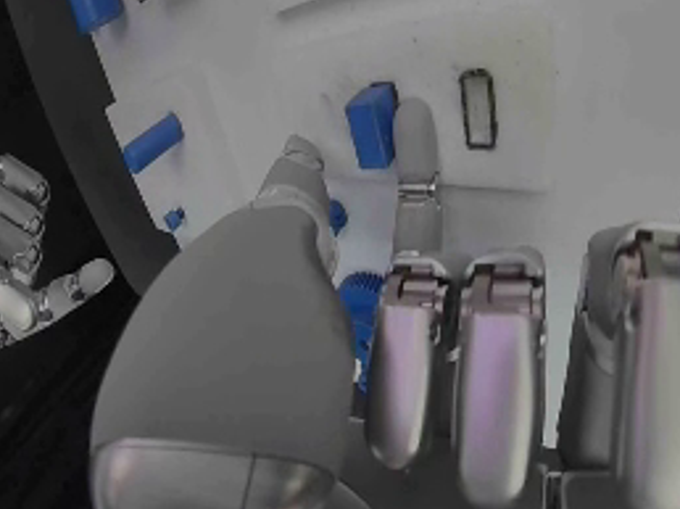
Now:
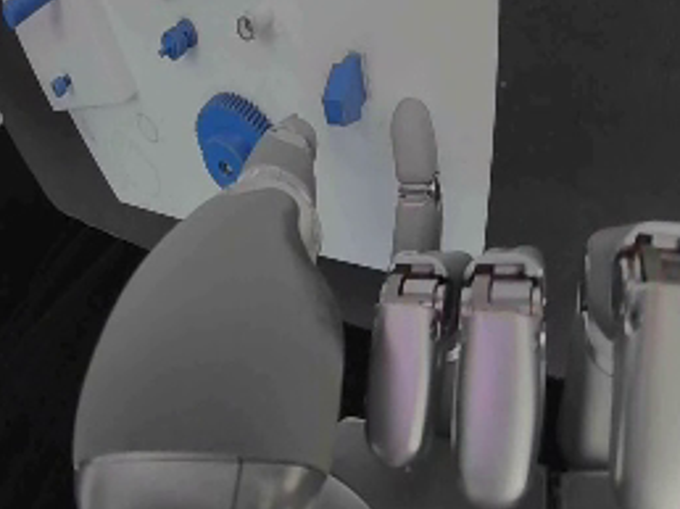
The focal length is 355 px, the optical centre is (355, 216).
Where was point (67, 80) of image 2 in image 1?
[180, 214]
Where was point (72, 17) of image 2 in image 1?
[195, 160]
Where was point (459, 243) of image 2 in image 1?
hidden
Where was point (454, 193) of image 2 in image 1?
hidden
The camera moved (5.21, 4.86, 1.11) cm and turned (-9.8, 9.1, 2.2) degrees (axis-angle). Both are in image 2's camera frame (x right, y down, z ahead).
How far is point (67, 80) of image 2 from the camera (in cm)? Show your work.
Match in image 1: (180, 214)
Lens distortion: too large to triangulate
Depth ≈ 21.7 cm
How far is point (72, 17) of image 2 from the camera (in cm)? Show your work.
Match in image 1: (195, 160)
Lens distortion: too large to triangulate
Depth ≈ 17.9 cm
